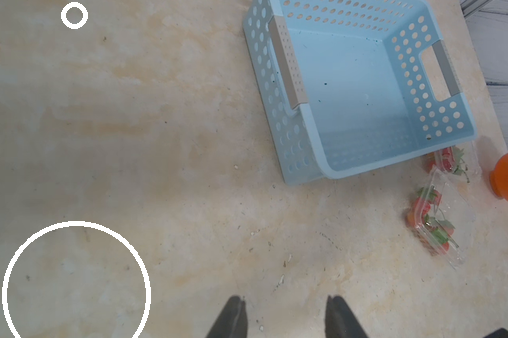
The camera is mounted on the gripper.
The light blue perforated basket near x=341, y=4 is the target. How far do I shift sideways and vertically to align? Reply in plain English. 8.6 centimeters to the right and 9.1 centimeters up.
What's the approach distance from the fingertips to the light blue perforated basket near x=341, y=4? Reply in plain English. I'd say 32.1 centimeters.
